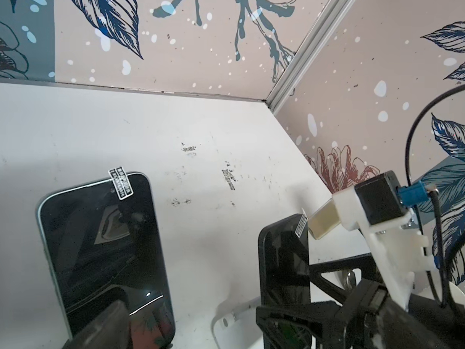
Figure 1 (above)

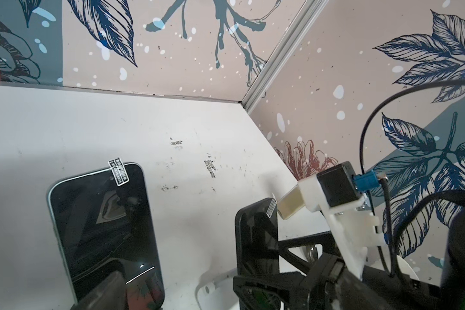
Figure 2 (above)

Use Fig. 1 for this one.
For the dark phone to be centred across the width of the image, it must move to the right.
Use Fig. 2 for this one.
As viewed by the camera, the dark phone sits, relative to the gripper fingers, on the left.
